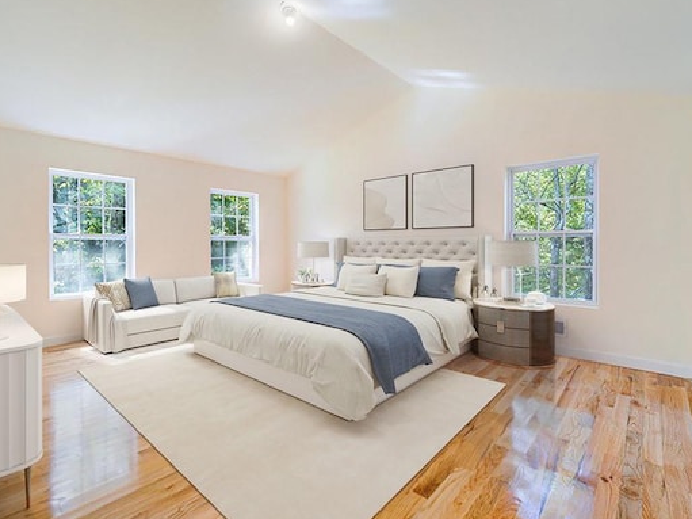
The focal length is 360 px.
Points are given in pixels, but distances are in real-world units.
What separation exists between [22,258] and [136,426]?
9.72ft

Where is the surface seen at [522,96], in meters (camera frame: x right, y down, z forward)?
(1.97, -1.82, 3.94)

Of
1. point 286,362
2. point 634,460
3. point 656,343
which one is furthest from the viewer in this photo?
point 656,343

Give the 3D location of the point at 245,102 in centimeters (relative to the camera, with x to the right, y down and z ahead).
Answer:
(-117, -185, 426)

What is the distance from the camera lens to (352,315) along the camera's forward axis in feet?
10.0

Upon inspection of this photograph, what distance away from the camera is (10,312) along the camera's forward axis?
2.52 metres

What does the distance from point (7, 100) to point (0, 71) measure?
0.52 meters

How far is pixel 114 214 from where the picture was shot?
16.2 feet

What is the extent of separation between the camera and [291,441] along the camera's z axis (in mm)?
2269

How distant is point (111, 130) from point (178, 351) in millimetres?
2713

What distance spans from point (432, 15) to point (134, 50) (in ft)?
8.26

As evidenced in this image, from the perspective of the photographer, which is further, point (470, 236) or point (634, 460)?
point (470, 236)

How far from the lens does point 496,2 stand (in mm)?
2156

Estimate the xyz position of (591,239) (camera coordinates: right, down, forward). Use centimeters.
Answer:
(255, -21, 369)

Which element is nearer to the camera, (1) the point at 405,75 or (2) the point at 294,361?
(2) the point at 294,361

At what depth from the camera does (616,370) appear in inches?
133

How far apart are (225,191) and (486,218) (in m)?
4.04

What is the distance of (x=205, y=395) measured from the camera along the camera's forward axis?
2.94 m

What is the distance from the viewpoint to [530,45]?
2640 millimetres

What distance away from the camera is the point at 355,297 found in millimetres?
4101

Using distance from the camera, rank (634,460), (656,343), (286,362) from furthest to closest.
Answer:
(656,343) → (286,362) → (634,460)

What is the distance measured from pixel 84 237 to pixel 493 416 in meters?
5.02

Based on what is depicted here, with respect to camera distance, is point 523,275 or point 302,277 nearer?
point 523,275
